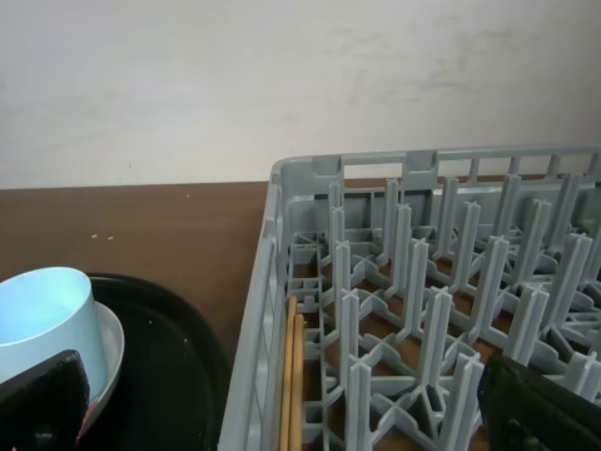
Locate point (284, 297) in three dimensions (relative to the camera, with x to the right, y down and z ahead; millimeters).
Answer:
(-13, 58, 329)

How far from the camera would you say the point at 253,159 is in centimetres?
62.2

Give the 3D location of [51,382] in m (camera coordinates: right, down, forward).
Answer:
(-0.051, 0.032, 0.080)

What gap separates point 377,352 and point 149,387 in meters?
0.171

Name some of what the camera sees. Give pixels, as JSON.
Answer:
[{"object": "blue cup", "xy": [31, 327]}]

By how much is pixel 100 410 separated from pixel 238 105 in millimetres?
440

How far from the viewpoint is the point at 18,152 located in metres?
0.636

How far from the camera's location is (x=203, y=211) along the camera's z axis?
1.831 feet

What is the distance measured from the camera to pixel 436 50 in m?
0.534

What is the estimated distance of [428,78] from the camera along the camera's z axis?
1.809ft

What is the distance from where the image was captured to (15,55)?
0.562 meters

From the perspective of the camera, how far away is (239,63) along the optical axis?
0.552m

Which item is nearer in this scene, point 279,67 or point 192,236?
point 192,236

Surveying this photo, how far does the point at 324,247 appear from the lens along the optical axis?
43.3 centimetres

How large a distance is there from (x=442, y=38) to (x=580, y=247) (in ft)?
1.157

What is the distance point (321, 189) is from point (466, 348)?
0.702 ft

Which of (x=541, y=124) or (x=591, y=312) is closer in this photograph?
(x=591, y=312)
